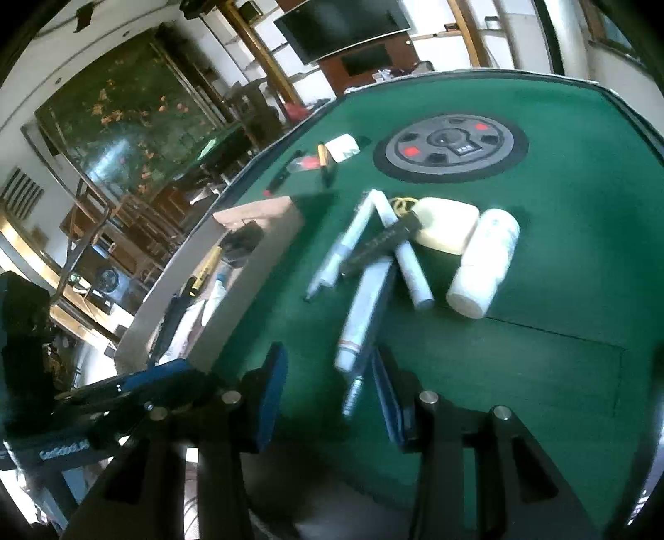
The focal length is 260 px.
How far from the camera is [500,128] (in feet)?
0.836

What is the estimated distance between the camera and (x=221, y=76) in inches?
96.82

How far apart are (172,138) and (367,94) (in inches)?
114.55

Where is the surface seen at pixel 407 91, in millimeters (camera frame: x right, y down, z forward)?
(197, -479, 495)

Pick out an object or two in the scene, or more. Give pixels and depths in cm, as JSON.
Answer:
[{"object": "white marker", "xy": [360, 311], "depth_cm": 18.5}]

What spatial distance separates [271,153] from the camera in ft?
1.888

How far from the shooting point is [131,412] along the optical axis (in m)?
0.079

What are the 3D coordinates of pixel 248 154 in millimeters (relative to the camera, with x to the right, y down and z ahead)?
(-662, -1027, 1833)

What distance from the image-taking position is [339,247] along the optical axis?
0.778 ft

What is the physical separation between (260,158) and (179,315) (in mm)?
452

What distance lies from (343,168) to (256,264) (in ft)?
0.692

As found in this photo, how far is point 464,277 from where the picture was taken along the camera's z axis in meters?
0.145

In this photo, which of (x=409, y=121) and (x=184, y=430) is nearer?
(x=184, y=430)

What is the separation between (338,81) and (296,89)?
61.4 cm

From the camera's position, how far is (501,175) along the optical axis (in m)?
0.211

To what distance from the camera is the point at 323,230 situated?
0.284 m

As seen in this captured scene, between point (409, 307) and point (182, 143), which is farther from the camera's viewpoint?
point (182, 143)

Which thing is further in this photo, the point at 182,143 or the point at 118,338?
the point at 182,143
